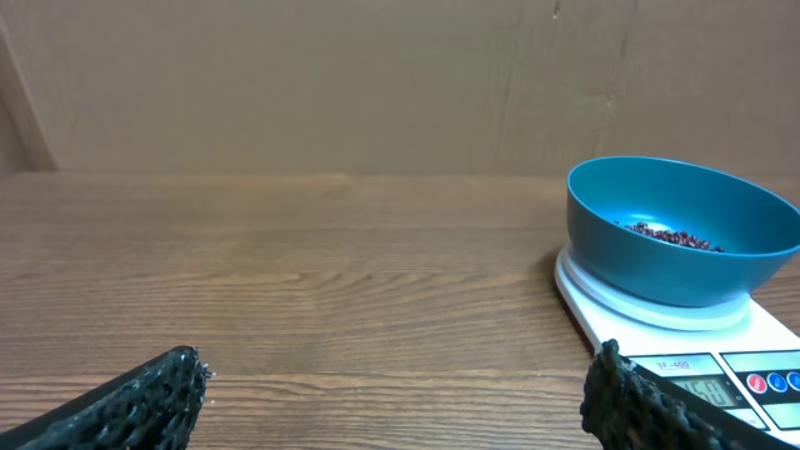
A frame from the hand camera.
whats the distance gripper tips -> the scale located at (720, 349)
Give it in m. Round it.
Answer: 0.31 m
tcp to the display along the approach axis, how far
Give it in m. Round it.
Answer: 0.12 m
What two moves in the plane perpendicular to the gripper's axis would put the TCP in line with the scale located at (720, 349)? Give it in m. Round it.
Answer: right by 0.23 m and down by 0.14 m
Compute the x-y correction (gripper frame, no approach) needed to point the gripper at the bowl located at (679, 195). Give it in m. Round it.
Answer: right by 0.27 m and down by 0.07 m
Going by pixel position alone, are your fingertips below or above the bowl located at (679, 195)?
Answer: below
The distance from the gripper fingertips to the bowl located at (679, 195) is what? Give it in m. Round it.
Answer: 0.40 m
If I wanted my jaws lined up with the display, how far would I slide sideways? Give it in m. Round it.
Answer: right by 0.21 m
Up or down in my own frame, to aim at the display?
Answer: down
